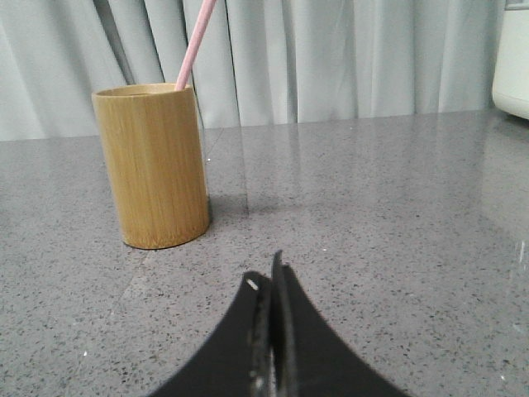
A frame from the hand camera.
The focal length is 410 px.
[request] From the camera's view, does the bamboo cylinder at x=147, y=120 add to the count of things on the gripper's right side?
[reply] No.
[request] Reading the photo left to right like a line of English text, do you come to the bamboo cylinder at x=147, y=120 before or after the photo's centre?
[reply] Before.
